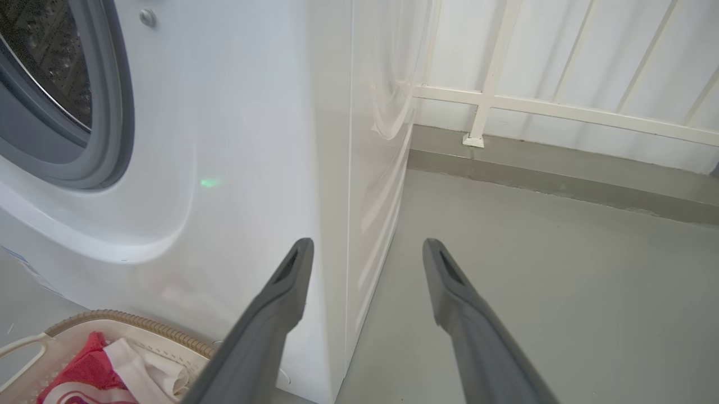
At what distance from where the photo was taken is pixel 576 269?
2.117 ft

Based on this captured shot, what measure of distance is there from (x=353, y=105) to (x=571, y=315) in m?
0.621

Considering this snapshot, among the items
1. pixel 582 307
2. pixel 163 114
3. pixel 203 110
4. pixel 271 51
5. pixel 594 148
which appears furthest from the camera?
pixel 594 148

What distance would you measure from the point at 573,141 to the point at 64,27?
1.447 m

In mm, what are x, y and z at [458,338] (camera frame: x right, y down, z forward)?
(27, 31, 76)

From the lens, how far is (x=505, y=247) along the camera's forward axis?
0.694m

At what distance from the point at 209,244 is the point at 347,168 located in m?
0.124

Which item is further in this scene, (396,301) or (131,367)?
(396,301)

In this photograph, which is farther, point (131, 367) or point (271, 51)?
point (131, 367)

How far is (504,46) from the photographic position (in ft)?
2.718

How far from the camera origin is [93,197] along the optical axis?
0.263 m

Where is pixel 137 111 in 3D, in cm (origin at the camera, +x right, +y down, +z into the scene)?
(-15.0, -7.8, 18.1)

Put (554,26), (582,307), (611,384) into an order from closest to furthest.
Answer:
(611,384) → (582,307) → (554,26)

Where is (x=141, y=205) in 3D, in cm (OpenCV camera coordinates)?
(-19.7, -1.9, 24.4)

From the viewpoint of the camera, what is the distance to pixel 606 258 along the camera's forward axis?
0.677 m

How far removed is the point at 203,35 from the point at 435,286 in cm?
14.2

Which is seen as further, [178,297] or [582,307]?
[582,307]

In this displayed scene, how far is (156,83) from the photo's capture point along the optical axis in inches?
6.36

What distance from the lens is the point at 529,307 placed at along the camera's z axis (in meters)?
0.551

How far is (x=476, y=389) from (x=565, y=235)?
870 millimetres

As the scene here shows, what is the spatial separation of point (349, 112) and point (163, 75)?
0.364ft

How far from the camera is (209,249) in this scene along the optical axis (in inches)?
8.57

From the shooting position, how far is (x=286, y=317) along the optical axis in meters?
0.078
